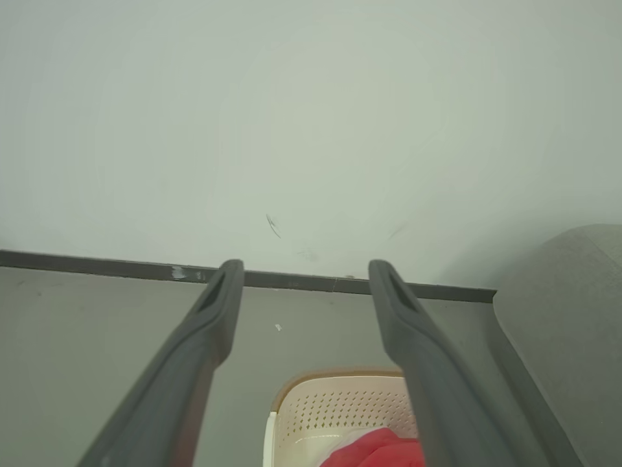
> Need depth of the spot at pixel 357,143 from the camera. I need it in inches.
20.6
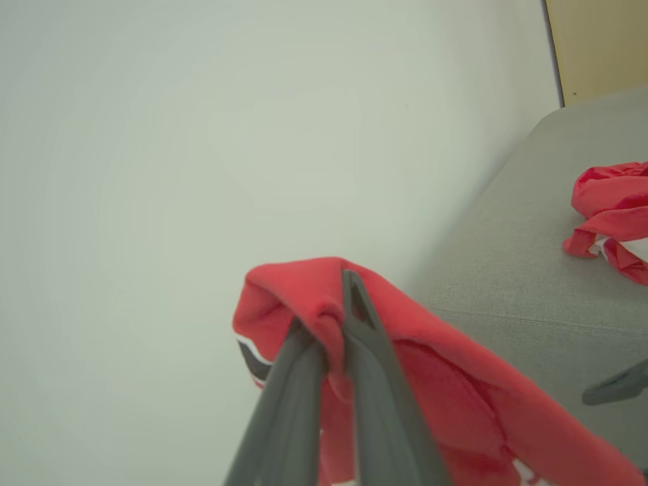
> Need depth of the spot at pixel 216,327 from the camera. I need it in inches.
17.8
